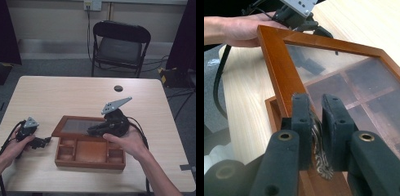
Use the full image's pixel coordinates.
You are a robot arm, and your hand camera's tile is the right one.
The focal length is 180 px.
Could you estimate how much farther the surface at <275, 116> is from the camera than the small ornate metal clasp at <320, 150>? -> About 163 mm.
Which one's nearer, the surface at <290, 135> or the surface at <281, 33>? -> The surface at <290, 135>.
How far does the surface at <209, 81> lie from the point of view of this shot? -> About 1459 mm.
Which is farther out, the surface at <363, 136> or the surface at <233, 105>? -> The surface at <233, 105>.
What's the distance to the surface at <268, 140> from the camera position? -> About 299 mm.
